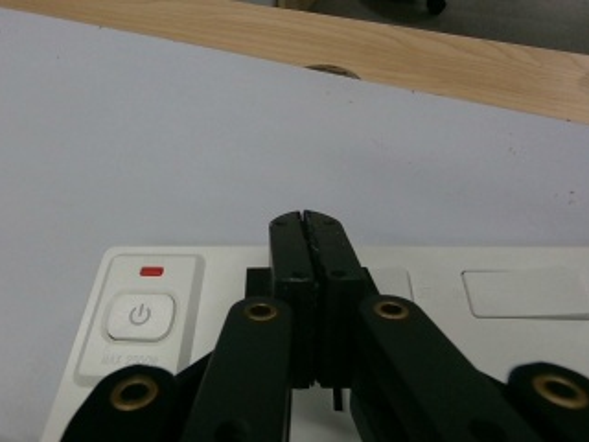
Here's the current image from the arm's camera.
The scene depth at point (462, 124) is 19 cm.
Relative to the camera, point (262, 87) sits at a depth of 21 cm.
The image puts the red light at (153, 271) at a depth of 11 cm.
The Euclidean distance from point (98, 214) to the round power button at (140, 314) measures 7 cm.
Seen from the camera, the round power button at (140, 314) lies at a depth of 11 cm.
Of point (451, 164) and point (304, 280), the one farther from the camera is point (451, 164).
